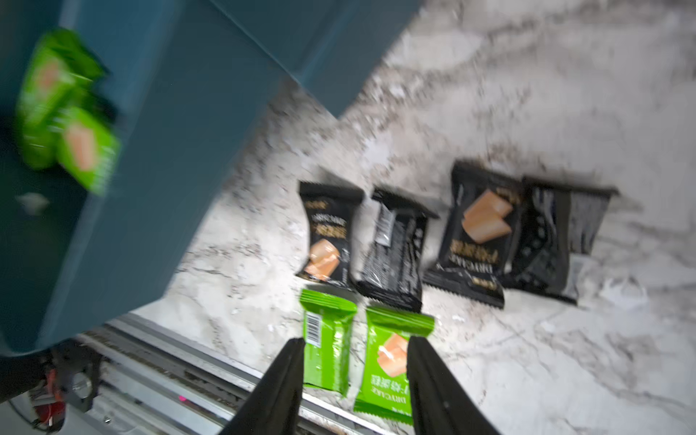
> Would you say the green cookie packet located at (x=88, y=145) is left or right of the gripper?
Left.
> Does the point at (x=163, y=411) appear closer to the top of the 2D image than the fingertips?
No.
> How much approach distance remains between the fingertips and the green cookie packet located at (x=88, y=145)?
That'd be 9.7 cm.
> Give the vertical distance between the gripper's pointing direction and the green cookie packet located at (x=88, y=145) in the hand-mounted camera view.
Move 5.6 cm up.
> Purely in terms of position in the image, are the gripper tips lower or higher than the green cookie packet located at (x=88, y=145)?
The gripper tips are lower in the image.
